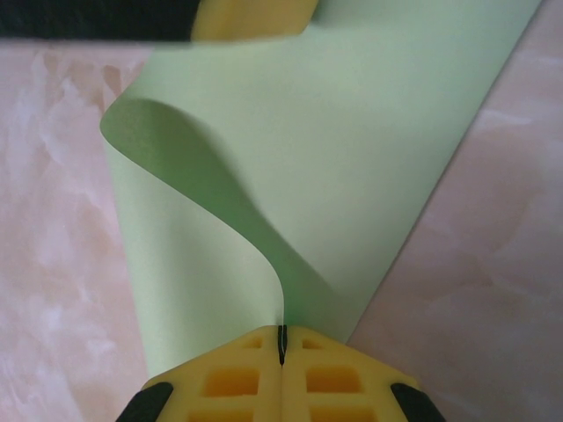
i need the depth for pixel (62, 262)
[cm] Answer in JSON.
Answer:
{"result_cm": 13.6}
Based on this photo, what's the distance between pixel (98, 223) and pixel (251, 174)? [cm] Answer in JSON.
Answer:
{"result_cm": 6.7}
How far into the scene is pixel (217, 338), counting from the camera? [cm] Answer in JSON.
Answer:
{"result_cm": 10.3}
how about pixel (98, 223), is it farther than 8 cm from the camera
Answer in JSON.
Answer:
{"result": true}
